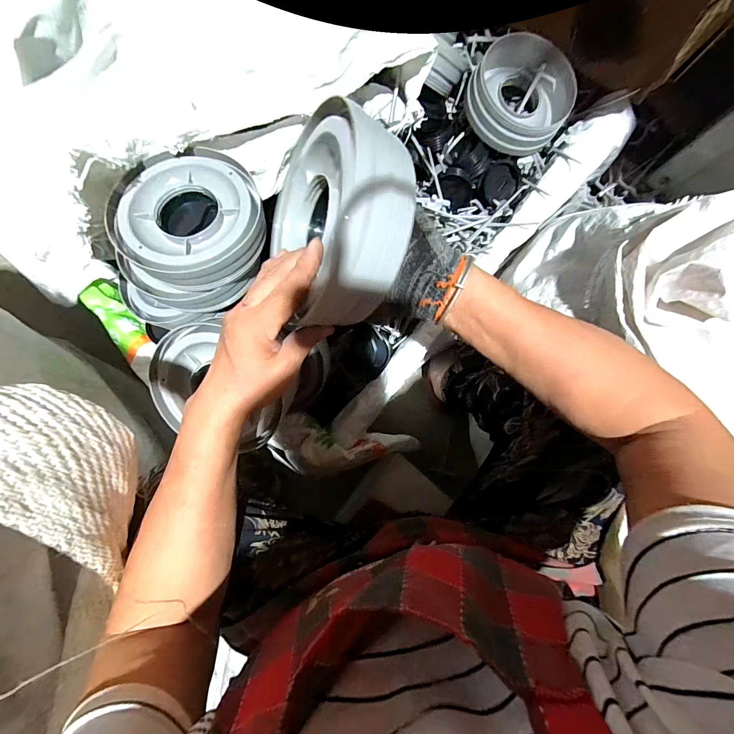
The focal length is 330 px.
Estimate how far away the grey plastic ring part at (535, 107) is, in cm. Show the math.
Endpoints: (520, 32), (520, 157)
Real span ≈ 19.6 cm
Span in pixels = 157 − 32 = 125 px
Depth = focal length × real span / span in pixels = 330 × 19.6 / 125 = 51.7 cm
